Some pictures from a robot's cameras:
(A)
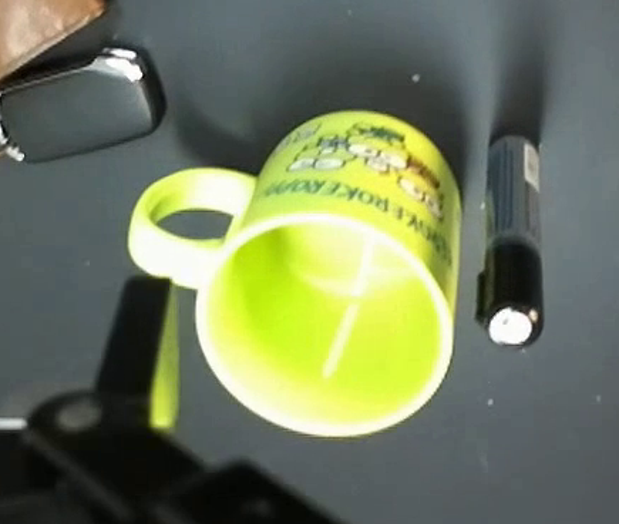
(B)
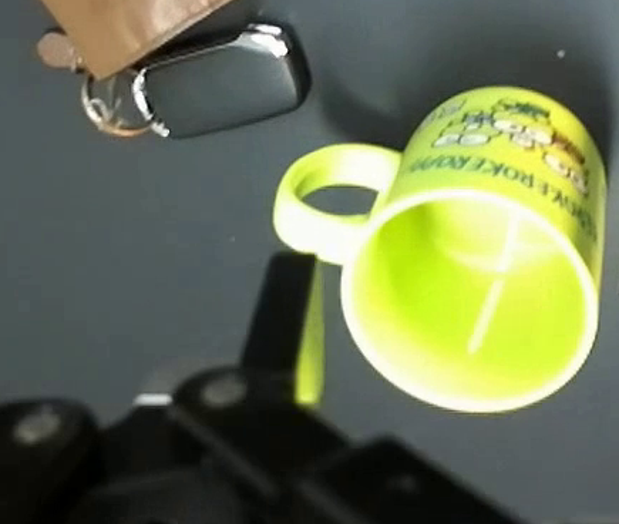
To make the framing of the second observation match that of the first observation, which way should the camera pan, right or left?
right
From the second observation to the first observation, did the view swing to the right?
yes
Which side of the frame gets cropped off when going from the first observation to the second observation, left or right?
right
